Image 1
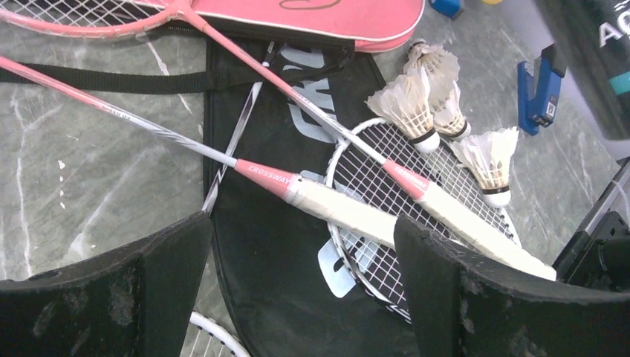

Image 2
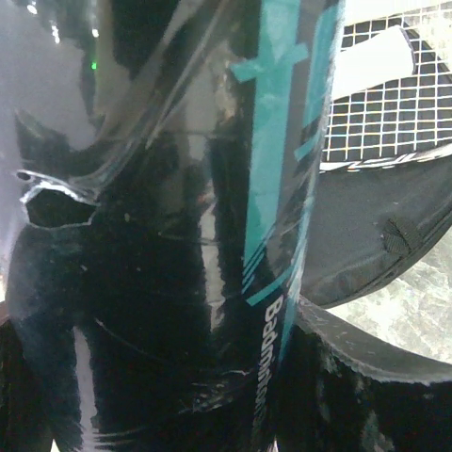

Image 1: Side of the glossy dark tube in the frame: right.
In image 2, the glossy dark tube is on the left.
